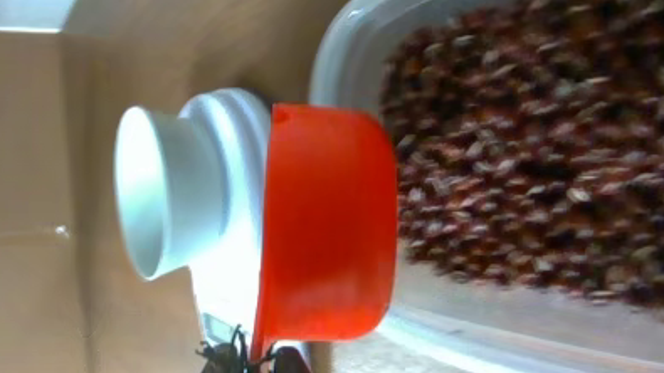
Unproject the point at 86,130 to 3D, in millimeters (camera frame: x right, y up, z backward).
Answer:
(-427, 98, -903)

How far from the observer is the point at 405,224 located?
0.682ft

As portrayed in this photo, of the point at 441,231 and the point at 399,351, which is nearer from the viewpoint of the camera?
the point at 441,231

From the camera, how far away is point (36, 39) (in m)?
1.031

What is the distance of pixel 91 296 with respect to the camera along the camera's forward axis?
3.232 ft

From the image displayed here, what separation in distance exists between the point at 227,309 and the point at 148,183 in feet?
0.383

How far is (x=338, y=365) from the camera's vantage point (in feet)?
1.111

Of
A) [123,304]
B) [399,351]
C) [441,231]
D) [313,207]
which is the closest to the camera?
[313,207]

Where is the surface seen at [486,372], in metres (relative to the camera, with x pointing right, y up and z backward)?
(0.041, -0.051, -0.156)

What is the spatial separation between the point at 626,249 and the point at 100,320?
954 mm

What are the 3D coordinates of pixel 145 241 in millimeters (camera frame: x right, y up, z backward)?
(-143, -42, -406)

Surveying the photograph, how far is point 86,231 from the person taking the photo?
0.969 metres

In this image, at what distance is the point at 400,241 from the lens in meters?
0.211

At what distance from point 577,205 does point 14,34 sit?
3.744 ft

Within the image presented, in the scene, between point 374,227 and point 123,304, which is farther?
point 123,304

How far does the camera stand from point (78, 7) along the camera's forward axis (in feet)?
2.947

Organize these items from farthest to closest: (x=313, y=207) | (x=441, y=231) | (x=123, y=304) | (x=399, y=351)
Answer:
(x=123, y=304)
(x=399, y=351)
(x=441, y=231)
(x=313, y=207)

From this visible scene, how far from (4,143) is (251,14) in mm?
846

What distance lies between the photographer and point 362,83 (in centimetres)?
20.3

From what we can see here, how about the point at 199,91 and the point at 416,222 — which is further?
the point at 199,91

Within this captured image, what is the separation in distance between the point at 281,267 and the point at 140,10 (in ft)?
1.952

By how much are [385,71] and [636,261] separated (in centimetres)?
9.9

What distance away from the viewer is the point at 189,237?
33.7cm
